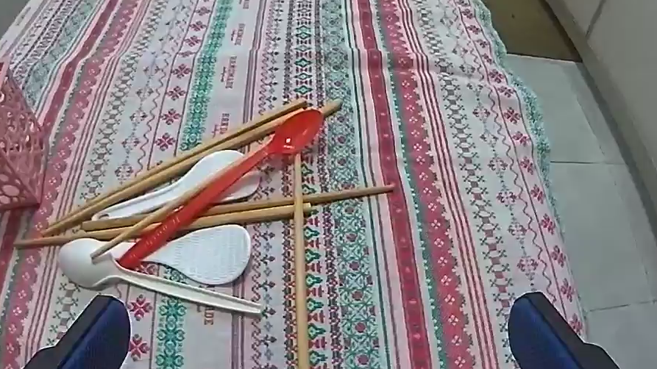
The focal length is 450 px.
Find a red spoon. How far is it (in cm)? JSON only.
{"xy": [292, 137], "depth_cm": 34.5}
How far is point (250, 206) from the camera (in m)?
0.328
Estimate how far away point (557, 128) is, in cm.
83.5
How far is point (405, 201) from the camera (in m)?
0.341
